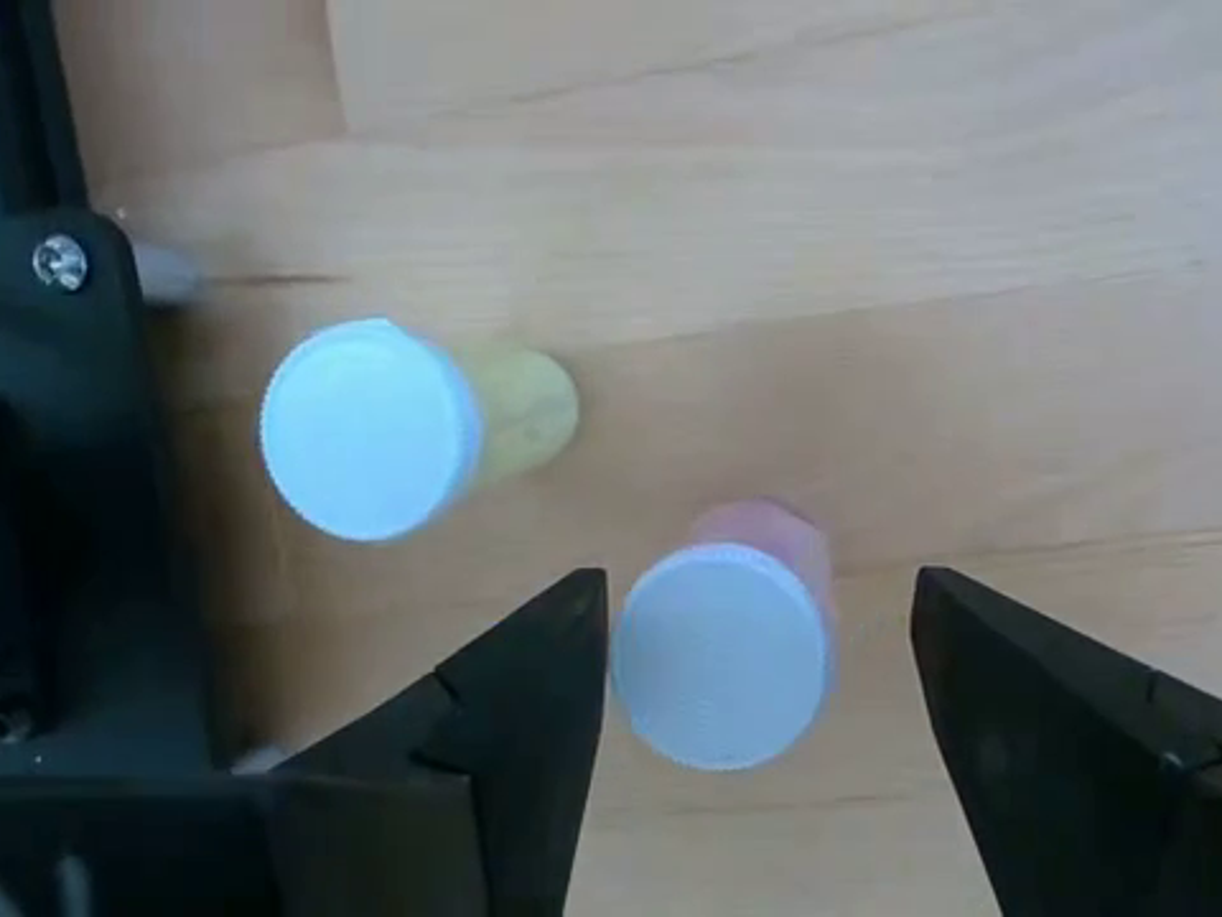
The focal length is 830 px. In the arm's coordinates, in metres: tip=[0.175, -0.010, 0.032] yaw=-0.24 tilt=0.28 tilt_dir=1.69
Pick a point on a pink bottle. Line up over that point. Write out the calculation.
Pink bottle: at (724, 648)
Spot straight below the gripper: (755, 609)
Gap right in the image ≈ -0.003 m
Gap up in the image ≈ -0.002 m
Image right, in the arm's axes = (cos(yaw), sin(yaw)) = (cos(-0.24), sin(-0.24)) = (0.971, -0.238)
Image up, in the arm's axes = (-sin(yaw), cos(yaw)) = (0.238, 0.971)
Move = gap right × image right + gap up × image up = -0.003 × (0.971, -0.238) + (-0.002) × (0.238, 0.971) = (-0.003, -0.001) m
Target = tip + move = (0.175, -0.010) + (-0.003, -0.001) = (0.172, -0.011) m
Length of the move = √((-0.003)² + (-0.001)²) = 0.003 m
Lined up before the move (within 0.02 m)? 0.003 < 0.02, so yes
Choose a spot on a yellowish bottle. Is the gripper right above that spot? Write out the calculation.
Yellowish bottle: at (400, 426)
Spot straight below the gripper: (755, 609)
Gap right in the image ≈ -0.043 m
Gap up in the image ≈ 0.024 m
Image right, in the arm's axes = (cos(yaw), sin(yaw)) = (cos(-0.24), sin(-0.24)) = (0.971, -0.238)
Image up, in the arm's axes = (-sin(yaw), cos(yaw)) = (0.238, 0.971)
Move = gap right × image right + gap up × image up = -0.043 × (0.971, -0.238) + 0.024 × (0.238, 0.971) = (-0.036, 0.034) m
Target = tip + move = (0.175, -0.010) + (-0.036, 0.034) = (0.139, 0.024) m
Length of the move = √((-0.036)² + 0.034²) = 0.050 m
Lined up (within 0.02 m)? 0.050 ≥ 0.02, so no
